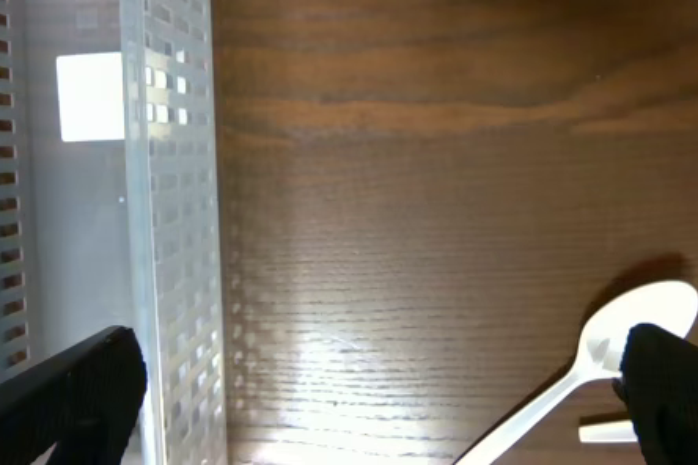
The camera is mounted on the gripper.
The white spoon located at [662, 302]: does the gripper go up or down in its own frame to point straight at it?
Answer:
For pointing at the white spoon located at [662, 302], the required vertical shift in the gripper's own frame is down.
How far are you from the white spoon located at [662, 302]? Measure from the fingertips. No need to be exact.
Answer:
The fingertips are 20 cm from the white spoon located at [662, 302].
